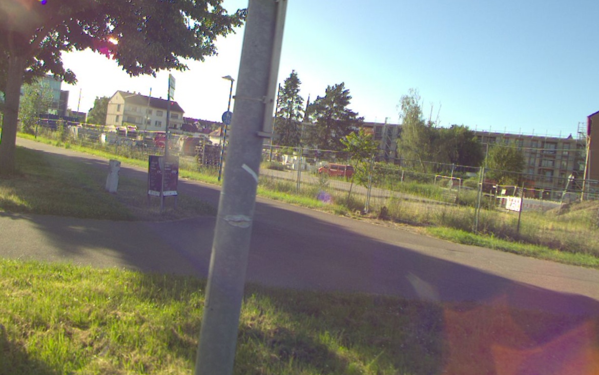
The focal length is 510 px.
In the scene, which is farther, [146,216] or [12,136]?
[12,136]

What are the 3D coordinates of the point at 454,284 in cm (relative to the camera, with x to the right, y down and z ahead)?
(235, 143, 827)

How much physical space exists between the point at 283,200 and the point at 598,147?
47.1 m

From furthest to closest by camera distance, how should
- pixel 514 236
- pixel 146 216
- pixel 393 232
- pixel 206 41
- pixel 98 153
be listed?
pixel 98 153
pixel 514 236
pixel 393 232
pixel 206 41
pixel 146 216

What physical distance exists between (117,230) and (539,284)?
7313 mm

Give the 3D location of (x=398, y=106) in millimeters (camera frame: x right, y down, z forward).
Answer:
(13344, -10657, 71086)

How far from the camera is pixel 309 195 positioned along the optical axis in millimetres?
19261

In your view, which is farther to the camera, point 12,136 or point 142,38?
point 12,136

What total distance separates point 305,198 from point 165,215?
906cm

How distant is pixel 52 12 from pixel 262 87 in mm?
11453

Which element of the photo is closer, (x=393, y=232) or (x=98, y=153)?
(x=393, y=232)

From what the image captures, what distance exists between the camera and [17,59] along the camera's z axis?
1226 cm

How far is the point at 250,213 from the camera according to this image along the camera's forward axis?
2560mm

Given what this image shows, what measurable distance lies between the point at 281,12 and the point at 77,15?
1143cm

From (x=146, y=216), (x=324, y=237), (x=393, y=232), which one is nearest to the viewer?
(x=146, y=216)

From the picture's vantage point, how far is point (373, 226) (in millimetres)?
14189

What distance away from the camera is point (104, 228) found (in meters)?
8.44

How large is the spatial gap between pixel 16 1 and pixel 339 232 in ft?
29.8

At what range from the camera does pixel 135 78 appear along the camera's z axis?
1389 cm

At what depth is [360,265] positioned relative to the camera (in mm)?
8618

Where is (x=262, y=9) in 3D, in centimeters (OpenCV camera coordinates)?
(-19, -86, 250)

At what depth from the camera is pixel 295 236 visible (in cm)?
1066

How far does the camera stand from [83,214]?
9.32 metres
